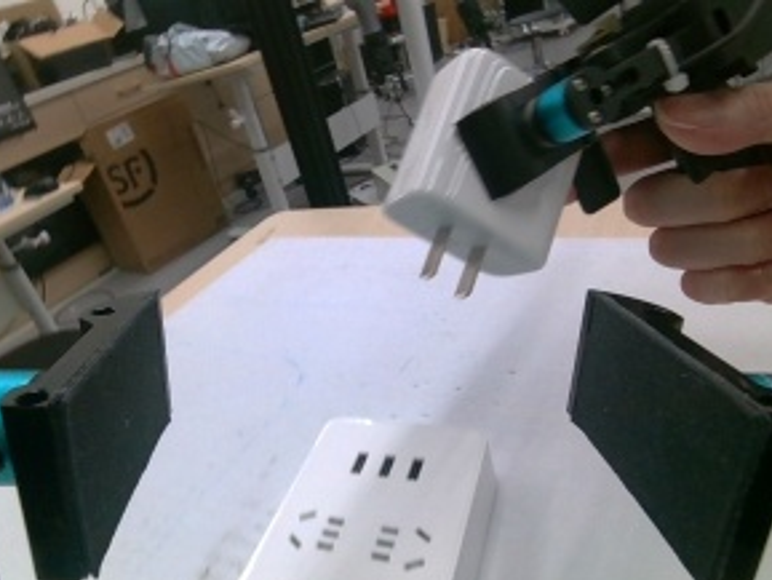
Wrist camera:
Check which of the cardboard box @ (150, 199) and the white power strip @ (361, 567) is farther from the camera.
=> cardboard box
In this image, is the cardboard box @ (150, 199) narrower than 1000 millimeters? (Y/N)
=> Y
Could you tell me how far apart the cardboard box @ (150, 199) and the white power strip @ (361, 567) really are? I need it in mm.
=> 2554
